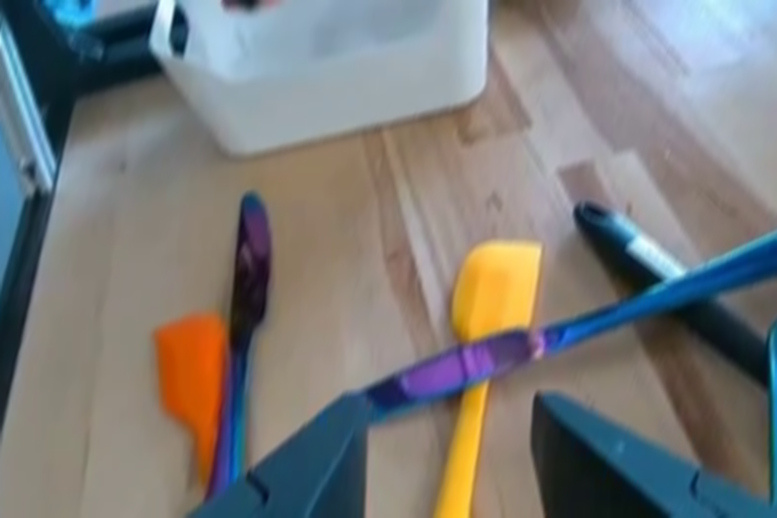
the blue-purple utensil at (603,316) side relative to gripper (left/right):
right
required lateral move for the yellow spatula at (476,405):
right
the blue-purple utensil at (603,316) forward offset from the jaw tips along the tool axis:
6.3 in
